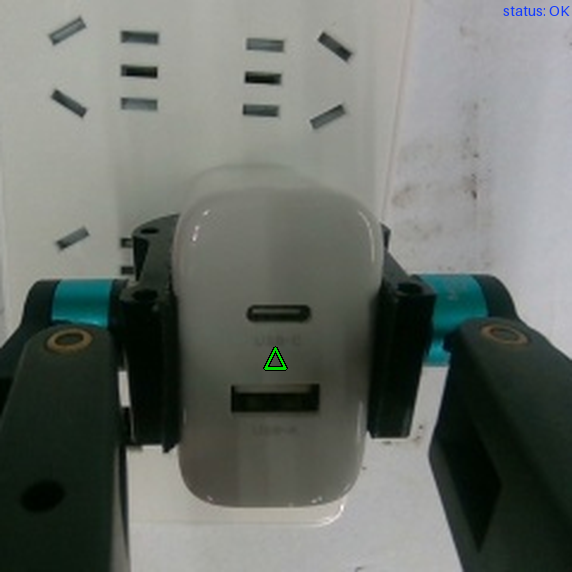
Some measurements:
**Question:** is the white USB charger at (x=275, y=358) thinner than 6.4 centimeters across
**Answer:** yes

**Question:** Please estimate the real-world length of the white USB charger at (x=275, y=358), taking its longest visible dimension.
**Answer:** 6.0 centimeters

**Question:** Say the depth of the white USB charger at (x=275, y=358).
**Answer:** 8.9 centimeters

